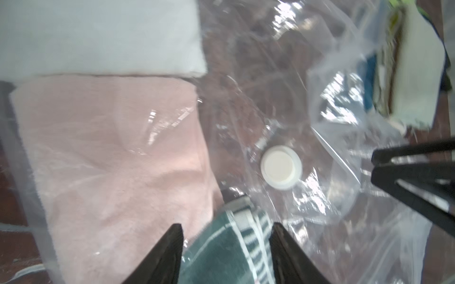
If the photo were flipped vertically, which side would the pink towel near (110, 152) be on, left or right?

left

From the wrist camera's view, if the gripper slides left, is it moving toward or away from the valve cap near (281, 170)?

away from

